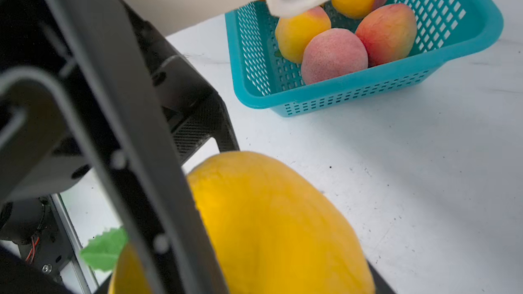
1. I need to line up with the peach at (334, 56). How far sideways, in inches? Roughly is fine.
4 inches right
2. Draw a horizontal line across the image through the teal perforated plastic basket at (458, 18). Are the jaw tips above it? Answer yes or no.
no
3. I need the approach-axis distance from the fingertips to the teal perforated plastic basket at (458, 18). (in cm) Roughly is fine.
~24 centimetres
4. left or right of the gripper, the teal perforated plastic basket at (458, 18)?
right
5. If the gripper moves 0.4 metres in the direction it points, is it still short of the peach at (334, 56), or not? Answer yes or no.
no
